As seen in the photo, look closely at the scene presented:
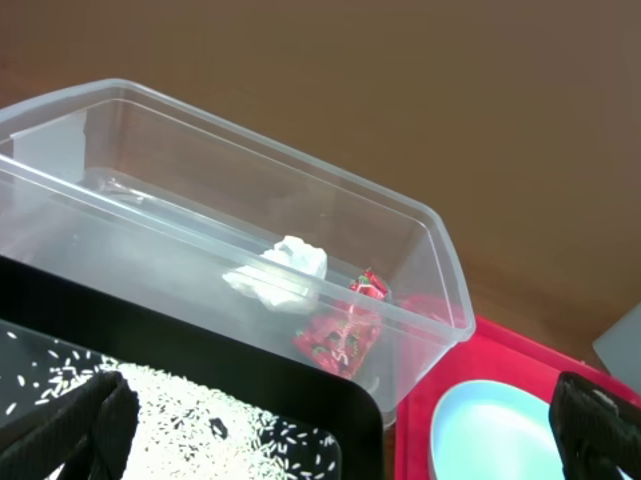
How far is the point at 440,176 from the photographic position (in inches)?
23.22

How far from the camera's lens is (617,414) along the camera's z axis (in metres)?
0.070

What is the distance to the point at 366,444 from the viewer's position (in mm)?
257

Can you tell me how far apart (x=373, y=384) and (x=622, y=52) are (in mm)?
504

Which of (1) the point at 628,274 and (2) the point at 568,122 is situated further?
(1) the point at 628,274

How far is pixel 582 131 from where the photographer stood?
54.2 cm

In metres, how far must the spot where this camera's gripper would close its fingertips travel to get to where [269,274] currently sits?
0.155

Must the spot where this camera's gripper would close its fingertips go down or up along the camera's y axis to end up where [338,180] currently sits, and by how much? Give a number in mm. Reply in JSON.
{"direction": "up", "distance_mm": 89}

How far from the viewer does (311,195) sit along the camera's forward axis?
0.413 metres

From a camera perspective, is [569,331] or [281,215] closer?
[281,215]

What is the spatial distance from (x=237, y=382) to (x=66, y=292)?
11.5 cm

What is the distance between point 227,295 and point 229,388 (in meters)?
0.066

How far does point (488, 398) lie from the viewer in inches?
14.63

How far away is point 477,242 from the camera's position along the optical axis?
63.1 cm

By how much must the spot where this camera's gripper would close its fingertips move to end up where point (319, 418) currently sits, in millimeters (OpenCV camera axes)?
(-5, 83, 190)

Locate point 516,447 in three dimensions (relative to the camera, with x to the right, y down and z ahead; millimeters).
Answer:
(156, 166, 336)

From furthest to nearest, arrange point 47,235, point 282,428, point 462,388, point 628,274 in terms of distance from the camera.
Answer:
point 628,274 > point 462,388 > point 282,428 > point 47,235

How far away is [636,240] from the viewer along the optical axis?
60.6 cm

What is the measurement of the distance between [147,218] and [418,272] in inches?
8.98

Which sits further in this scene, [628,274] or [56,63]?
[628,274]

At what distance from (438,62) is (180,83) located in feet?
1.071

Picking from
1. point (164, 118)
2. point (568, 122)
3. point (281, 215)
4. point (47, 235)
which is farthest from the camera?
point (568, 122)

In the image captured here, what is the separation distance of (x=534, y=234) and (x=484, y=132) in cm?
17.6

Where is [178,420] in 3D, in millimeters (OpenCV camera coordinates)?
(-83, 106, 256)

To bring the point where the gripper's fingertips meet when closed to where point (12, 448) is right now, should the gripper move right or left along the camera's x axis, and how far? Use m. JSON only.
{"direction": "left", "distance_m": 0.049}

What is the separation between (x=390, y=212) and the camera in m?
0.408

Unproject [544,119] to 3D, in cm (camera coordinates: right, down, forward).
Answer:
(28.7, -15.5, 53.9)
